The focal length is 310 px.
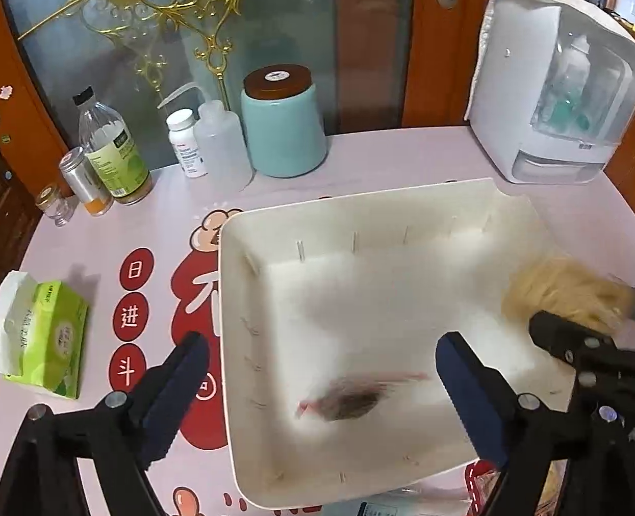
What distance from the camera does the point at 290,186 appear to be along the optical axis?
0.421 metres

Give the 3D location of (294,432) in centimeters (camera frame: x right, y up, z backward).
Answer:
(-2.0, -15.5, -24.8)

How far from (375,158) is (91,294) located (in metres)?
0.450

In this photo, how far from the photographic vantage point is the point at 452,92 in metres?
0.455

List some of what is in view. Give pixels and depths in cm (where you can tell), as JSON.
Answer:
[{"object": "white appliance", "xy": [561, 84], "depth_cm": 27.2}, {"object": "green tissue pack", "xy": [41, 334]}, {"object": "teal jar", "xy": [283, 120], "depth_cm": 35.1}, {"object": "white bin", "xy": [240, 293], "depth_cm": 27.6}]

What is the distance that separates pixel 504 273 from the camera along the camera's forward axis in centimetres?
32.6

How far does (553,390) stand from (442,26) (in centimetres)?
51.0

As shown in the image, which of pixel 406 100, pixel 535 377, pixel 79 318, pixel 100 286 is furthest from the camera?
pixel 406 100

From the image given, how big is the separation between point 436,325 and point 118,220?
460mm

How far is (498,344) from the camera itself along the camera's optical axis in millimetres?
282

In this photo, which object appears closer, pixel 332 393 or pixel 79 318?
pixel 332 393

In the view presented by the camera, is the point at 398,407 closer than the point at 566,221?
Yes

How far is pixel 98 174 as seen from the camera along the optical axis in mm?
364

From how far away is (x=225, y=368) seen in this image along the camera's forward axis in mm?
204

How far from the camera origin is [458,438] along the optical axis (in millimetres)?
231

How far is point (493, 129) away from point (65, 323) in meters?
0.628

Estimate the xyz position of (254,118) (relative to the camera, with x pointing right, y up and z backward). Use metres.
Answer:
(-0.077, 0.171, -0.354)

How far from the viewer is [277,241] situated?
1.038 ft
